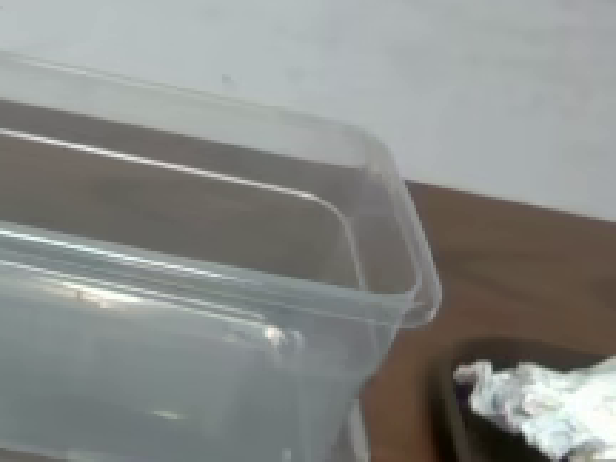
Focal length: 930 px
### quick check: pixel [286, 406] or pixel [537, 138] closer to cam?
It looks like pixel [286, 406] is nearer.

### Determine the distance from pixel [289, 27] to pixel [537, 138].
approx 178 mm

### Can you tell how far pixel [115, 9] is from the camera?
Estimated at 580 mm.

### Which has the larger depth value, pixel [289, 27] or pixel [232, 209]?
Pixel [289, 27] is further away.

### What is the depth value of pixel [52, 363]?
Maybe 298 mm.

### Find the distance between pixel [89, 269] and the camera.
Depth: 275 mm.

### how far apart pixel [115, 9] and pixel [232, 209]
Somewhere around 245 mm.

